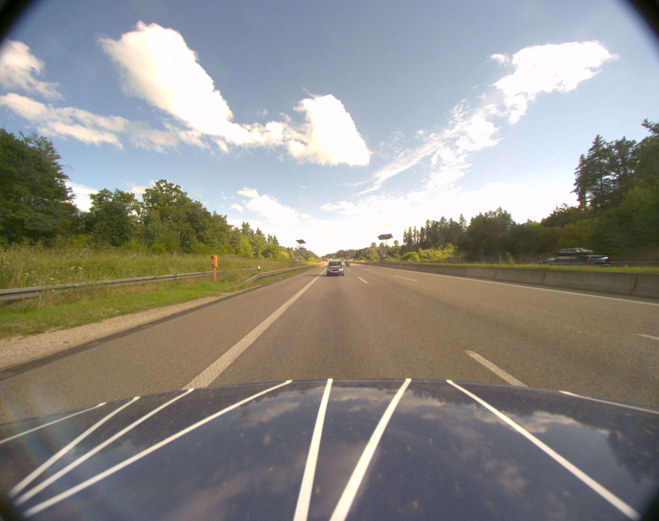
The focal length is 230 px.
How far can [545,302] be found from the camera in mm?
7999

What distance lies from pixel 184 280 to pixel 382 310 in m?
12.5

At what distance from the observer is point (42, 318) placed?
20.2 feet

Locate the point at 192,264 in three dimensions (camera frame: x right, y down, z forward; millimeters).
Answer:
(-11997, 94, 20115)

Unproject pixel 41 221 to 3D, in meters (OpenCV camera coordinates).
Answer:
(-34.98, -5.03, 28.00)

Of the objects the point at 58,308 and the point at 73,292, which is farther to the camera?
the point at 73,292

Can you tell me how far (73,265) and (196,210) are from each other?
221 feet

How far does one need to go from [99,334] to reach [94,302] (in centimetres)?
301

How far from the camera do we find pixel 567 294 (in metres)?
9.52

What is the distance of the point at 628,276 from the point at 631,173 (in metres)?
88.5

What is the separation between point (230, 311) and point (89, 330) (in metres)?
3.47

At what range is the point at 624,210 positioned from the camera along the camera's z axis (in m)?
28.6

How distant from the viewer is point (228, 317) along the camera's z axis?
725 centimetres

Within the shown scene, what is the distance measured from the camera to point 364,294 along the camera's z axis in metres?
11.2

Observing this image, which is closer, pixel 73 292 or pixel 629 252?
pixel 73 292

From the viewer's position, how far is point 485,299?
891 cm

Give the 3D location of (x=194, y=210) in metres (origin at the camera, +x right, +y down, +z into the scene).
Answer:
(-38.79, -14.90, 66.08)

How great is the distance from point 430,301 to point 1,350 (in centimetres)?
1125

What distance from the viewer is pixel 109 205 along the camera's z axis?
3962cm

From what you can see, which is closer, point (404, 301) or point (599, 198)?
point (404, 301)

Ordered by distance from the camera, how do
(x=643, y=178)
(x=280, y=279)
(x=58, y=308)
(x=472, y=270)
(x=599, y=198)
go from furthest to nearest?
(x=599, y=198) → (x=643, y=178) → (x=280, y=279) → (x=472, y=270) → (x=58, y=308)

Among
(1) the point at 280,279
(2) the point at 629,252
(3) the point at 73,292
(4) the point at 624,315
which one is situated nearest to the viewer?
(4) the point at 624,315

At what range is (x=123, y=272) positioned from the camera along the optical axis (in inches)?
521
